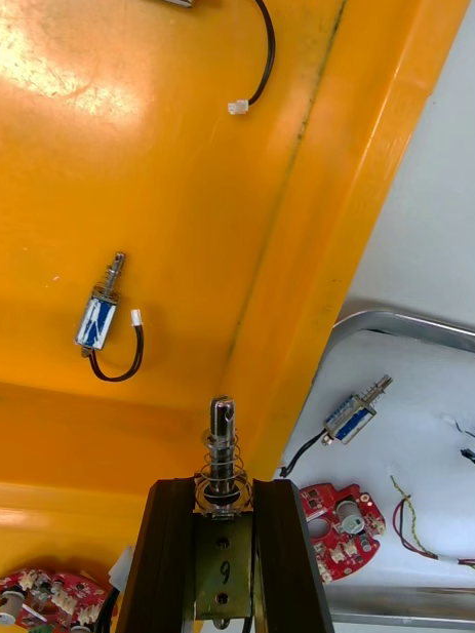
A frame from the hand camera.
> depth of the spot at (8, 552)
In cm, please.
28.3
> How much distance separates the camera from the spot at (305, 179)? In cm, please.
18.7
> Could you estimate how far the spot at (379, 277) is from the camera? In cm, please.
23.9
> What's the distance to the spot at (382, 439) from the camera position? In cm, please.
28.7
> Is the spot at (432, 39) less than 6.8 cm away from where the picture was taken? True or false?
False
